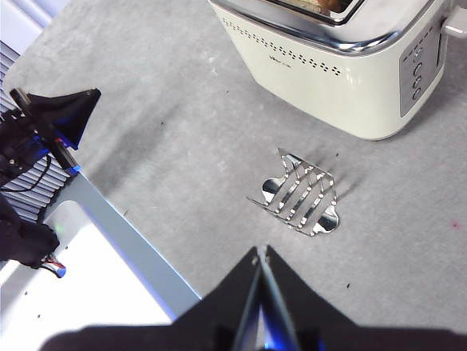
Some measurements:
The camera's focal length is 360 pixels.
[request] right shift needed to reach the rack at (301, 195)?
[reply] yes
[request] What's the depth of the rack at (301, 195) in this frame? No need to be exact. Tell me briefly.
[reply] Somewhere near 0.46 meters.
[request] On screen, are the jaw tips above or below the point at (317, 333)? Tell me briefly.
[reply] The jaw tips appear above the point at (317, 333) in the image.
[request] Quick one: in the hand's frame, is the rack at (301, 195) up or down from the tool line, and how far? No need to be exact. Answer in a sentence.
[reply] It's 0.11 meters down.
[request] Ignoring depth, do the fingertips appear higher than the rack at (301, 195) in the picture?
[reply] No.
